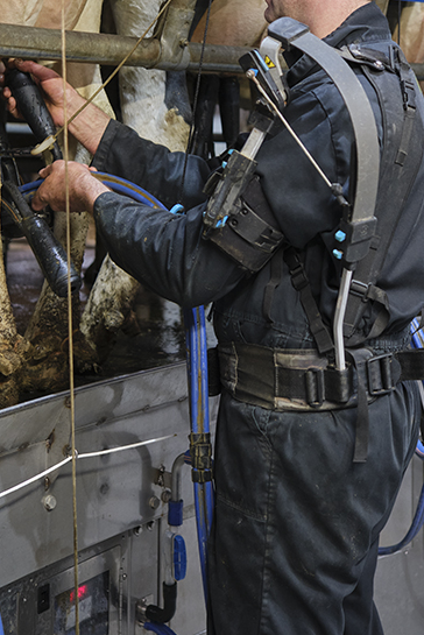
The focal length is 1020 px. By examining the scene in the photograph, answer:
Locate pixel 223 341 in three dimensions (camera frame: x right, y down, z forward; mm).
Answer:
(19, 43, 1813)

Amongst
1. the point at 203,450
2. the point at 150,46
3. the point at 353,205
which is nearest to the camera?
the point at 353,205

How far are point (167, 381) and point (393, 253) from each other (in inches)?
31.5

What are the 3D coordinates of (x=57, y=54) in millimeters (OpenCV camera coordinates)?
(-341, -581, 2228)

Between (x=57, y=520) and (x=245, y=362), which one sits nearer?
(x=245, y=362)

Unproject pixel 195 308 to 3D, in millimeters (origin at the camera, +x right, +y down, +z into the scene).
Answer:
(-31, -17, 1880)

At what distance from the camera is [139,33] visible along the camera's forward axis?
3.03 metres

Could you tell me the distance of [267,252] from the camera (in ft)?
5.21

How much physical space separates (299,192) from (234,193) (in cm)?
11

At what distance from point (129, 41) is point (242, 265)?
1.08m

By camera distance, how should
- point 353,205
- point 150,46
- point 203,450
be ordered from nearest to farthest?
point 353,205 → point 203,450 → point 150,46

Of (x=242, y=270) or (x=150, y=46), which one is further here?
(x=150, y=46)

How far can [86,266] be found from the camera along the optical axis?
635 centimetres

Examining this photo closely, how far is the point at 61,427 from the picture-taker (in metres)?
2.05

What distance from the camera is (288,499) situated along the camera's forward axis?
1.66m

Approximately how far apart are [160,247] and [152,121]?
1.65 metres

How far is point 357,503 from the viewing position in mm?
1699

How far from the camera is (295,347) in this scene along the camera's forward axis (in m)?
1.68

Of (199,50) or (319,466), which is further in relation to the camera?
(199,50)

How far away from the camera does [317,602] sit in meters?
1.68

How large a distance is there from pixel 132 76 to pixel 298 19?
149cm

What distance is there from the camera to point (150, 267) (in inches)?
65.0

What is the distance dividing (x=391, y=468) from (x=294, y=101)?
0.64 m
